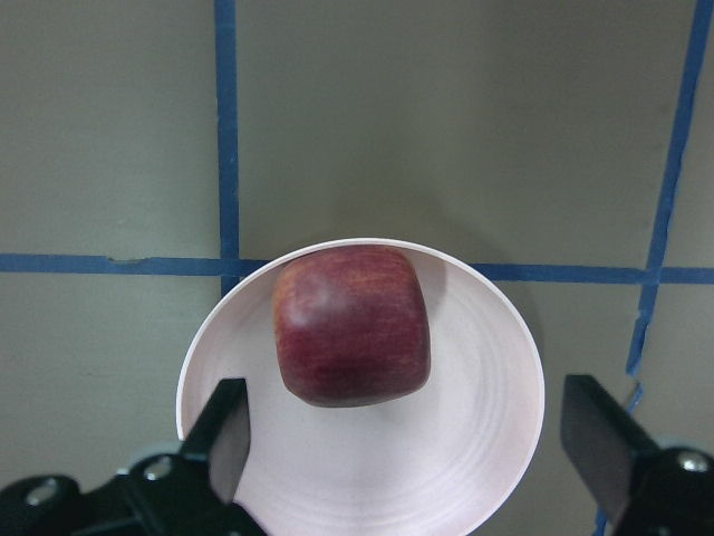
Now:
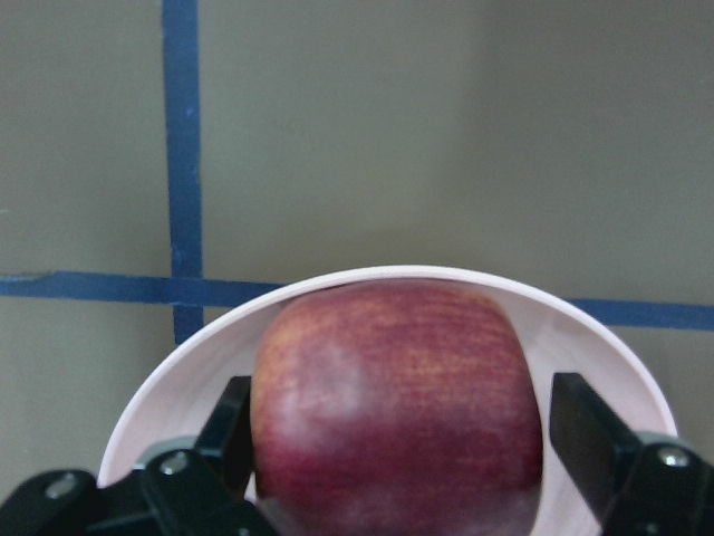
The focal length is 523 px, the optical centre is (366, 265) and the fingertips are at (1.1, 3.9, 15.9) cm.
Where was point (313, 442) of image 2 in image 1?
[305, 319]
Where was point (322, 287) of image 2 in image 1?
[307, 253]
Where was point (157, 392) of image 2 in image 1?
[214, 325]
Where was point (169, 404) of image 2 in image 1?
[219, 336]
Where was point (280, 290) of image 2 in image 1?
[284, 256]
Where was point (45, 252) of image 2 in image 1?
[144, 246]
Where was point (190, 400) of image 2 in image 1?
[232, 336]
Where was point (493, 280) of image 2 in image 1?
[403, 244]
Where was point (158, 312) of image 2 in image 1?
[212, 281]
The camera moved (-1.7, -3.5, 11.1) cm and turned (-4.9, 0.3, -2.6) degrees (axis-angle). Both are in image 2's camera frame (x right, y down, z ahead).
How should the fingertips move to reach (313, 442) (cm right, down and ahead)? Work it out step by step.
Same point in image 1: (305, 319)
Lens distortion: small
Without the rotation = (305, 319) rotated by (4.9, -0.3, 2.6) degrees = (301, 271)
Shift in y = 271 - 442 = -171 px
Pixels from centre = 271 - 265 = 6 px
Depth = (focal length * move down - pixels from centre * move ahead) / shift = (523 * (-3.5) - 6 * 11.1) / (-171) = (-1830.5 - 66.6) / (-171) = -1897.1 / (-171) = 11.1 cm
Right of the camera = (x - centre x) * depth / focal length = (313 - 366) * 11.1 / 523 = -1.1 cm
Down from the camera = (y - centre y) * depth / focal length = (442 - 265) * 11.1 / 523 = 3.8 cm
From the fingertips = (right, down, depth) - fingertips = (-1.1, 3.8, 11.1) - (1.1, 3.9, 15.9) = (-2.2, -0.1, -4.8) cm
Between the fingers? maybe
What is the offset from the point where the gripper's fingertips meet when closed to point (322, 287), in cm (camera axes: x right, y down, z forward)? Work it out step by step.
Same point in image 1: (307, 253)
Lens distortion: small
Without the rotation = (307, 253) rotated by (4.9, -0.3, 2.6) degrees = (305, 205)
Shift in y = 205 - 287 = -82 px
Pixels from centre = 205 - 265 = -60 px
Depth = (focal length * move down - pixels from centre * move ahead) / shift = (523 * (-3.5) - (-60) * 11.1) / (-82) = (-1830.5 - (-666)) / (-82) = -1164.5 / (-82) = 14.2 cm
Right of the camera = (x - centre x) * depth / focal length = (322 - 366) * 14.2 / 523 = -1.2 cm
Down from the camera = (y - centre y) * depth / focal length = (287 - 265) * 14.2 / 523 = 0.6 cm
From the fingertips = (right, down, depth) - fingertips = (-1.2, 0.6, 14.2) - (1.1, 3.9, 15.9) = (-2.3, -3.3, -1.7) cm
Between the fingers? no
